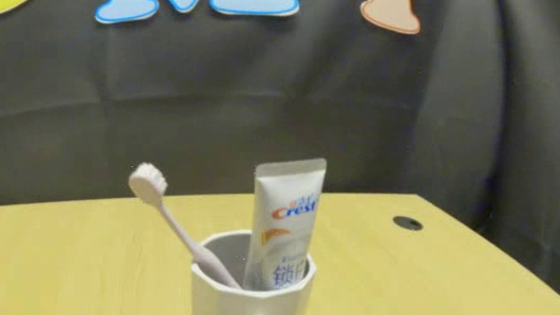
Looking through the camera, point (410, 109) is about seven hundred forty millimetres away.
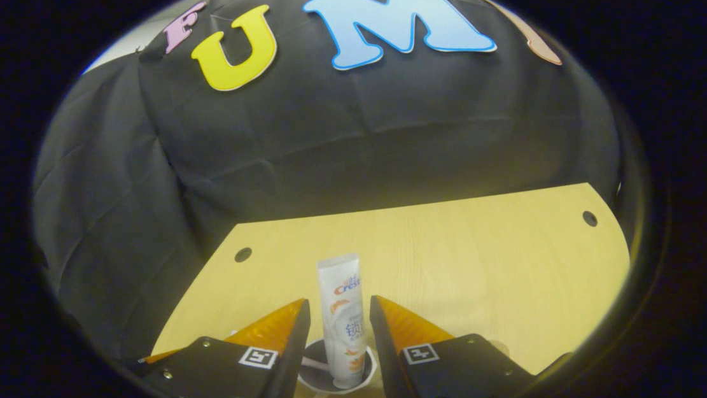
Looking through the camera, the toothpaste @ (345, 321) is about one hundred fourteen millimetres away.
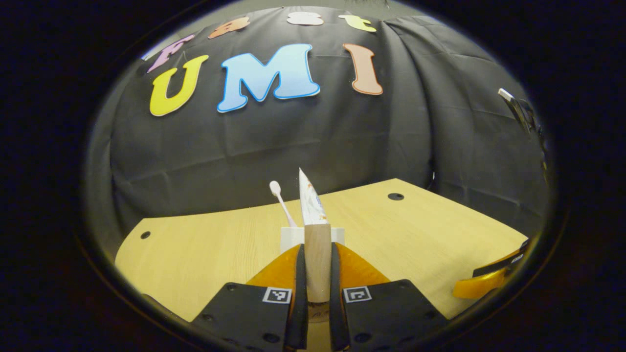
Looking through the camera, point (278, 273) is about eighty-five millimetres away.
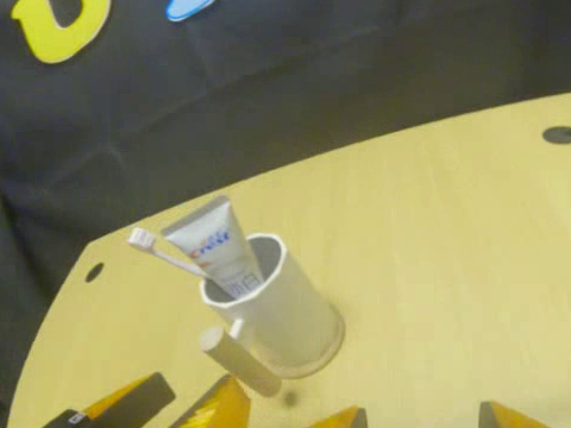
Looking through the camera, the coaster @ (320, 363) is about two hundred seventy-nine millimetres away.
